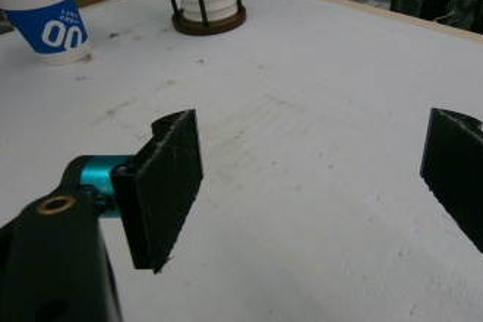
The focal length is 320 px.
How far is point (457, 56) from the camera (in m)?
0.356
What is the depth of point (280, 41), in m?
0.405
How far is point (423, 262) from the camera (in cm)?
18.4
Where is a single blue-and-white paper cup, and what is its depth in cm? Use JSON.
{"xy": [43, 18], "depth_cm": 34.7}
